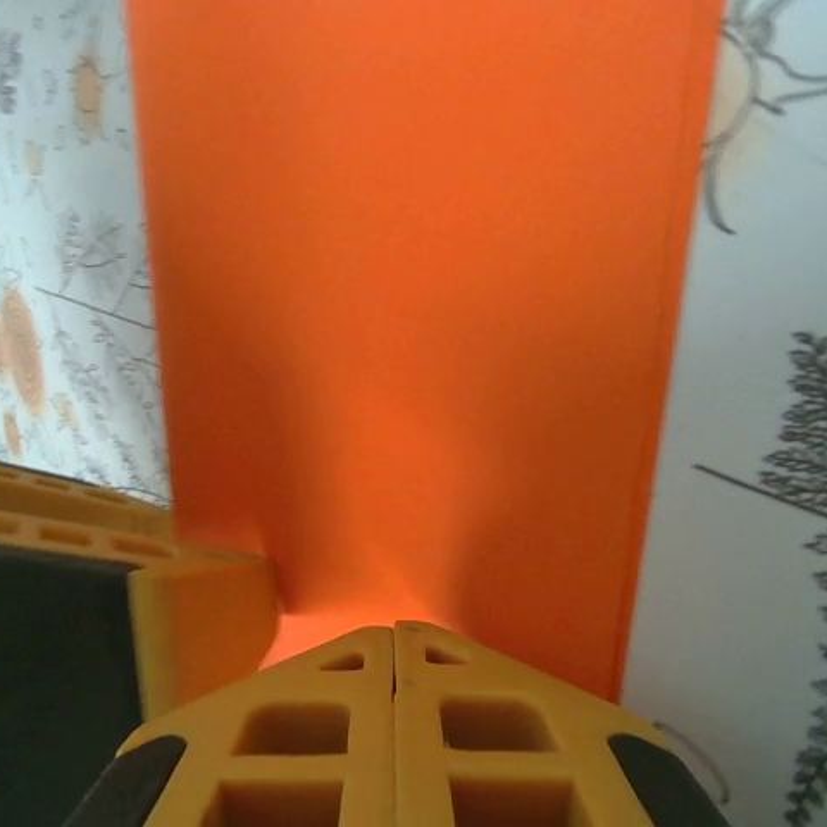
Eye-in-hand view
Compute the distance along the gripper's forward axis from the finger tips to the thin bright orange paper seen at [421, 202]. approximately 2.2 centimetres
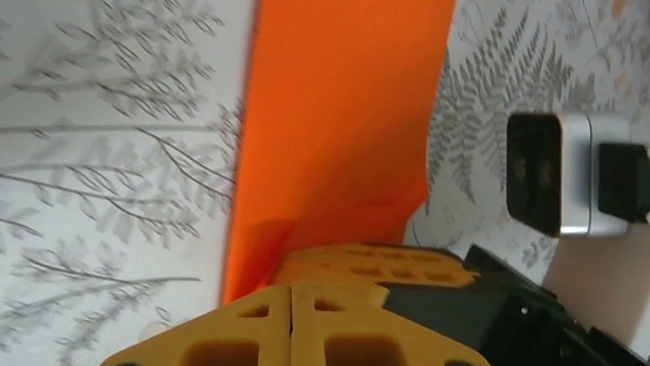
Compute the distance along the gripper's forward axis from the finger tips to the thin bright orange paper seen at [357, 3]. approximately 9.1 centimetres
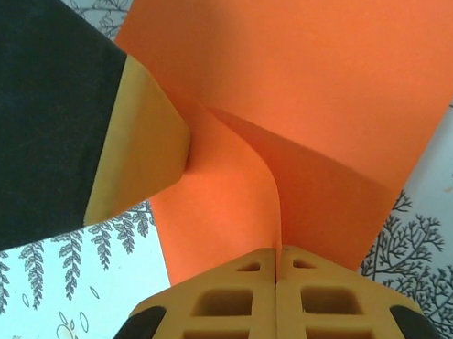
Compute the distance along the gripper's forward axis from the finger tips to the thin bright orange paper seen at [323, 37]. approximately 2.8 centimetres
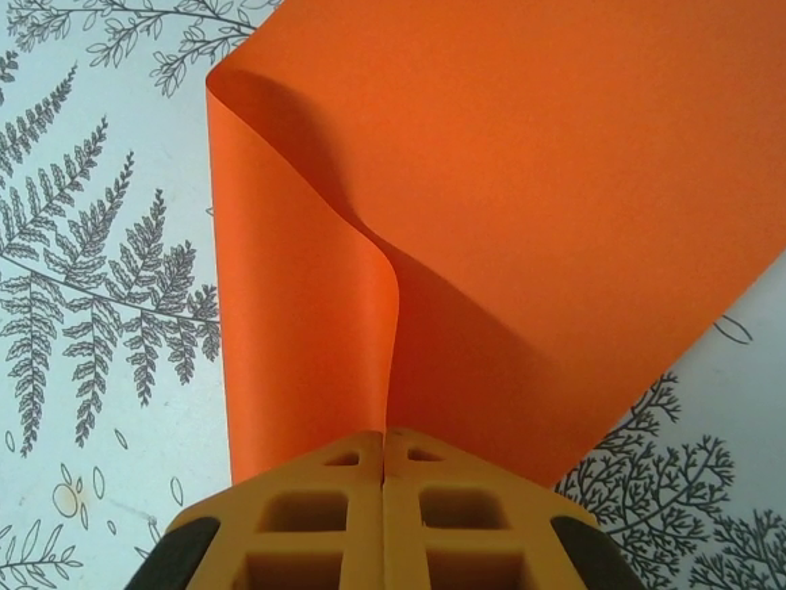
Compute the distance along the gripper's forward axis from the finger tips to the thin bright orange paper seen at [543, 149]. approximately 1.8 centimetres
